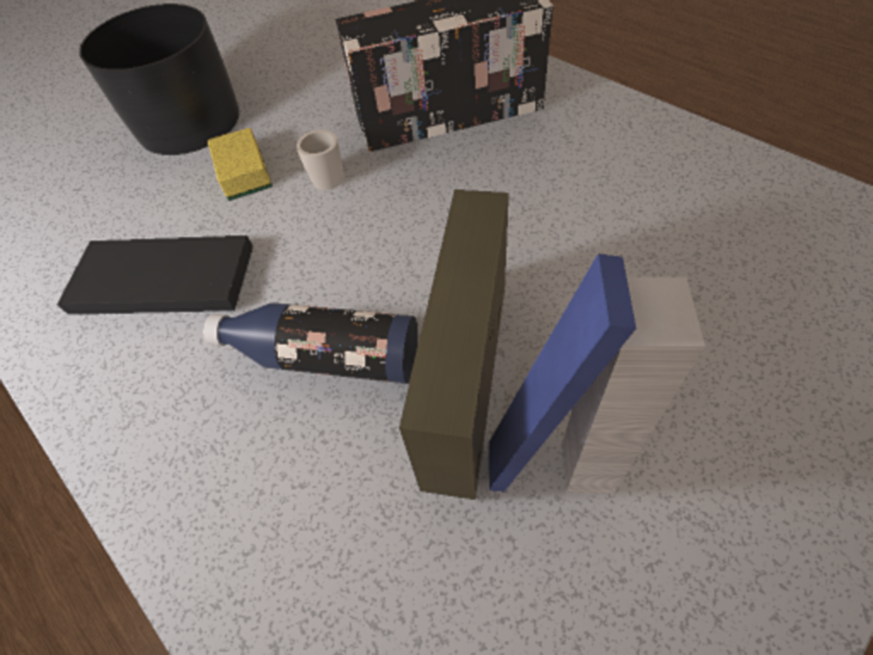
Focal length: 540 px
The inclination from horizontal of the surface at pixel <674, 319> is 0 degrees.
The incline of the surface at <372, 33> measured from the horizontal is 0 degrees.
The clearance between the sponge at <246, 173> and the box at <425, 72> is 5.1 inches.
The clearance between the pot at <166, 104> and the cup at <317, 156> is 6.2 inches.
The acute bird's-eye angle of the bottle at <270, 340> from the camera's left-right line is 10 degrees.
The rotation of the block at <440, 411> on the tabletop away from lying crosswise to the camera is 80 degrees.
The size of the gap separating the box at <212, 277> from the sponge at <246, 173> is 3.0 inches.
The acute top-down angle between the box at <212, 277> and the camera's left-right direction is 2 degrees.
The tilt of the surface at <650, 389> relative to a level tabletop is 90 degrees.
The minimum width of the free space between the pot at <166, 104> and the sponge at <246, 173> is 1.3 inches.
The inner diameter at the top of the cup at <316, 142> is 1.5 inches.
